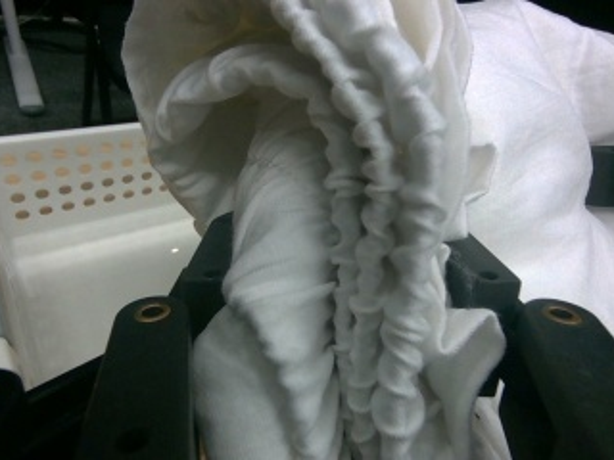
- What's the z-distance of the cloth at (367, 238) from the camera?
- Around 7.0 centimetres
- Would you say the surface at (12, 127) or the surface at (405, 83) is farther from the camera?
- The surface at (12, 127)
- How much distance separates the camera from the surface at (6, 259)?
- Around 26.8 centimetres
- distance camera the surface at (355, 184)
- Around 7.2 centimetres
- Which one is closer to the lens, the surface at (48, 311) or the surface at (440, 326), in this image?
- The surface at (440, 326)
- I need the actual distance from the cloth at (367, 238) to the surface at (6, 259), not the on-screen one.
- Around 28.9 centimetres
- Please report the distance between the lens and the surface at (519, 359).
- Around 7.1 centimetres
